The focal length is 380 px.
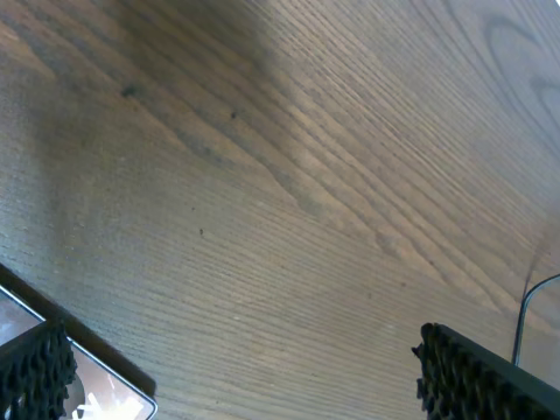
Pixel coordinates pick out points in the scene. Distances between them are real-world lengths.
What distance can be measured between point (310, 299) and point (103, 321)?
0.456ft

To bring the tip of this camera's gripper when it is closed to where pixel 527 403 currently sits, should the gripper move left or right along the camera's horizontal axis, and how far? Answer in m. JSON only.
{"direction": "right", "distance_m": 0.049}

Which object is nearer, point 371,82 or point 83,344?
point 83,344

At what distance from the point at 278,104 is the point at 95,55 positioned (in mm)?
113

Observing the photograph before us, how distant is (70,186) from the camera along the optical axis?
18.6cm

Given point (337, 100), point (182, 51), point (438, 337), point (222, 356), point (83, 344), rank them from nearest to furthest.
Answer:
point (438, 337), point (83, 344), point (182, 51), point (222, 356), point (337, 100)

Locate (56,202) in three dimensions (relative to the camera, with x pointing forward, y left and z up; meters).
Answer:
(0.182, 0.112, 0.004)

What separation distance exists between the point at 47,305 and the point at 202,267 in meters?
0.08

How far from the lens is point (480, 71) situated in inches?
14.72

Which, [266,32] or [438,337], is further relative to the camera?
[266,32]

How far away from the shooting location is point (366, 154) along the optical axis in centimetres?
29.7

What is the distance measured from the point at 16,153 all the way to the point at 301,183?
0.17m

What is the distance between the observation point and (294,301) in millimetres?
265

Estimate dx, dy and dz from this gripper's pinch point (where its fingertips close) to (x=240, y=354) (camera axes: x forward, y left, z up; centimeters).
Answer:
(14.8, 1.8, -5.9)

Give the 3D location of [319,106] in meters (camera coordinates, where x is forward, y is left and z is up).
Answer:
(0.270, -0.027, 0.073)

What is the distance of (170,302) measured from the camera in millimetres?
216

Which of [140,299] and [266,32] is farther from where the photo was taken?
[266,32]

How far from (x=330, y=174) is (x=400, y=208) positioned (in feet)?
0.26

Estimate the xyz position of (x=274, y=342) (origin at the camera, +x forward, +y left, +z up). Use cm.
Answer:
(25.7, 0.4, -9.0)

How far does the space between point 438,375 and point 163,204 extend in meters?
0.16

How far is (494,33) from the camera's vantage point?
1.262 ft

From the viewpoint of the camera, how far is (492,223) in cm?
39.7

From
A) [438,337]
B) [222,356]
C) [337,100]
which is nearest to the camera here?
[438,337]

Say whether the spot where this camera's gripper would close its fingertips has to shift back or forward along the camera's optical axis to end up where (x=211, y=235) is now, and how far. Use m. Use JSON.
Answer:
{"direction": "forward", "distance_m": 0.134}

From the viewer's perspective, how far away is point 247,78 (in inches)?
9.38

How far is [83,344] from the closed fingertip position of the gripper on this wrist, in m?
0.14

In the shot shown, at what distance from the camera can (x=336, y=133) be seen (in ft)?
0.92
